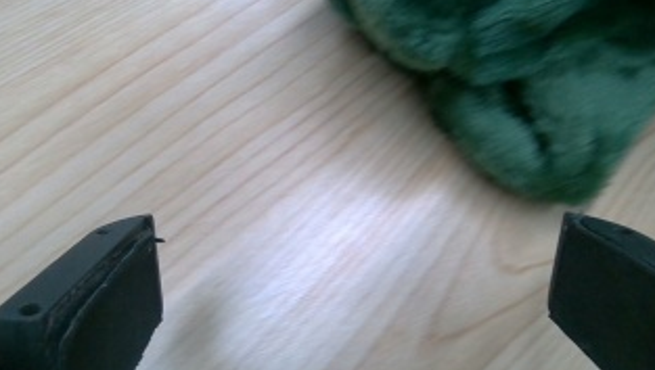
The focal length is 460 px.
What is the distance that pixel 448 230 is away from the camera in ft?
0.427

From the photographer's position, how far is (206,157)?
0.450 feet

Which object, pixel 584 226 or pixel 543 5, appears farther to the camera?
pixel 543 5

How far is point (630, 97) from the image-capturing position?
0.123 meters

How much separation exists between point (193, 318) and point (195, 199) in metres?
0.034

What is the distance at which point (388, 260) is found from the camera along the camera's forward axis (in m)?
0.126

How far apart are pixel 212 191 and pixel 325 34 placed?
0.070 meters

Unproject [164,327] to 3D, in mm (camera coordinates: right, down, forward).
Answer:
(-43, 37, 115)

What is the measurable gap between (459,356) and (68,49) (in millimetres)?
158

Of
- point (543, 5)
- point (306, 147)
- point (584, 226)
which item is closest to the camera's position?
point (584, 226)

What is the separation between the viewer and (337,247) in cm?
12.7

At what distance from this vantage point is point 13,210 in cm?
12.6

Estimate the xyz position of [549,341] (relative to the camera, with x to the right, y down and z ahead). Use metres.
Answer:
(0.057, 0.041, 0.118)

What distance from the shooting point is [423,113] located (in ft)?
0.485

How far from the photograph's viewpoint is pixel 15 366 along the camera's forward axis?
0.055 metres

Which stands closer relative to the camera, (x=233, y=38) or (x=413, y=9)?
(x=413, y=9)

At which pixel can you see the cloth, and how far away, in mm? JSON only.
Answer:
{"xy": [530, 53], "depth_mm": 121}

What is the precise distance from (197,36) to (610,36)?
0.413ft
